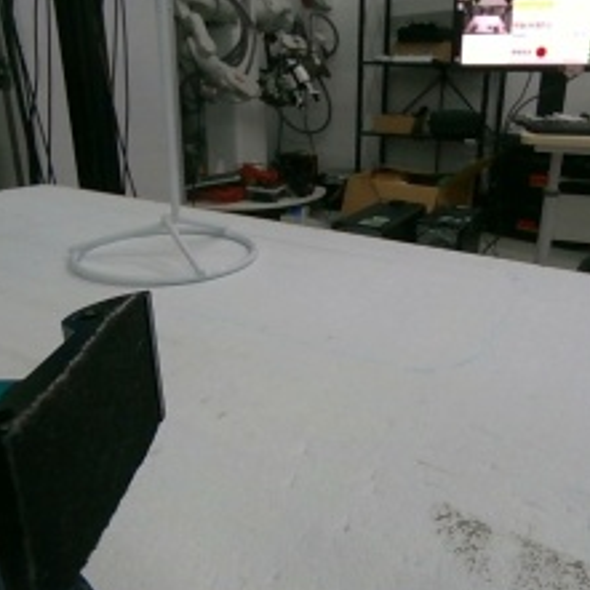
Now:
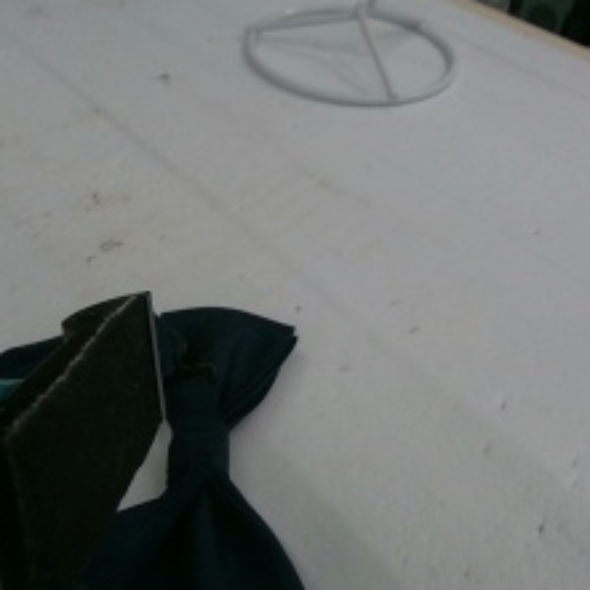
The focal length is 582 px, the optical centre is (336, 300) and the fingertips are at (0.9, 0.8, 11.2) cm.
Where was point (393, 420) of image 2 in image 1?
[203, 479]
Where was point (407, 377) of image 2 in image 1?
[215, 447]
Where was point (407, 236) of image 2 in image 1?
[215, 356]
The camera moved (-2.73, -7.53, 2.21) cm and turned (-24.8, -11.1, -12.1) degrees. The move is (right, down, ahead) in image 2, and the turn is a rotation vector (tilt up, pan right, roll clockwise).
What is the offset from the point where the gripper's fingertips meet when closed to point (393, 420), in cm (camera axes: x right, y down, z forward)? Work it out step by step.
In image 1: (203, 479)
Lens distortion: small
With the camera's turn undone = (203, 479) rotated by (24.8, 11.1, 12.1) degrees = (315, 203)
Parallax in y = 203 - 420 = -217 px
Pixels from centre = 203 - 300 = -97 px
Depth = (focal length * move down - pixels from centre * move ahead) / parallax = (582 * (-7.53) - (-97) * 2.21) / (-217) = (-4382.46 - (-214.37)) / (-217) = -4168.09 / (-217) = 19.2 cm
Right of the camera = (x - centre x) * depth / focal length = (393 - 336) * 19.2 / 582 = 1.9 cm
Down from the camera = (y - centre y) * depth / focal length = (420 - 300) * 19.2 / 582 = 4.0 cm
Offset = (right, down, depth) - fingertips = (1.9, 4.0, 19.2) - (0.9, 0.8, 11.2) = (1.0, 3.2, 8.0) cm
Between the fingers? no
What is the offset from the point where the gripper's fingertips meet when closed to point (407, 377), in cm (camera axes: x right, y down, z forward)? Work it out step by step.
In image 1: (215, 447)
Lens distortion: small
With the camera's turn undone = (215, 447) rotated by (24.8, 11.1, 12.1) degrees = (330, 175)
Parallax in y = 175 - 377 = -202 px
Pixels from centre = 175 - 300 = -125 px
Depth = (focal length * move down - pixels from centre * move ahead) / parallax = (582 * (-7.53) - (-125) * 2.21) / (-202) = (-4382.46 - (-276.25)) / (-202) = -4106.21 / (-202) = 20.3 cm
Right of the camera = (x - centre x) * depth / focal length = (407 - 336) * 20.3 / 582 = 2.5 cm
Down from the camera = (y - centre y) * depth / focal length = (377 - 300) * 20.3 / 582 = 2.7 cm
Offset = (right, down, depth) - fingertips = (2.5, 2.7, 20.3) - (0.9, 0.8, 11.2) = (1.6, 1.9, 9.1) cm
Between the fingers? no
